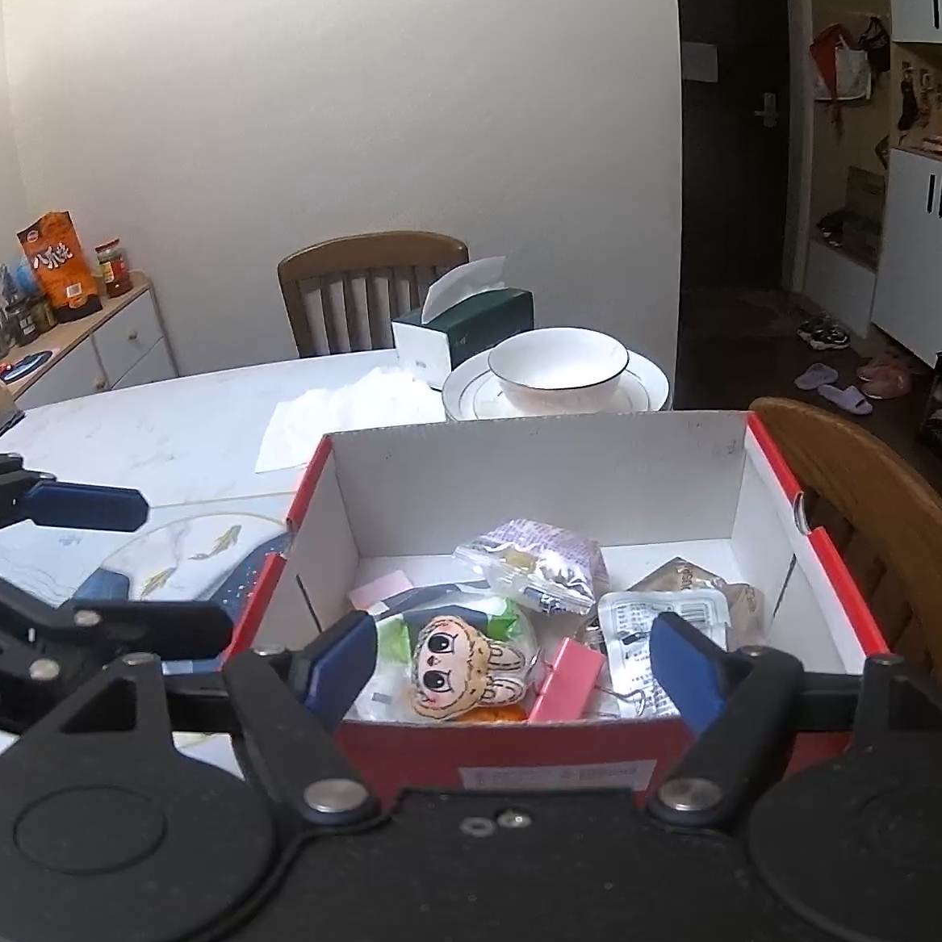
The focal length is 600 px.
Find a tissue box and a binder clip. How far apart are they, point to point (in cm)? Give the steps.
Tissue box: at (465, 329), depth ~ 60.6 cm
Binder clip: at (570, 676), depth ~ 29.4 cm
Gap in the image plane ~ 26.8 cm
Depth gap = 60.6 - 29.4 = 31.2 cm
Straight-line distance = sqrt(gap in the image plane**2 + depth gap**2) = sqrt(26.8**2 + 31.2**2) = 41.1 cm
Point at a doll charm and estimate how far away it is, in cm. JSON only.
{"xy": [461, 670], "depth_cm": 28.0}
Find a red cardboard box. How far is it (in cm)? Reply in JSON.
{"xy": [690, 447], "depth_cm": 37.7}
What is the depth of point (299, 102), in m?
1.048
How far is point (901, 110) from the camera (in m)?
1.692
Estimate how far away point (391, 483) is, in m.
0.393
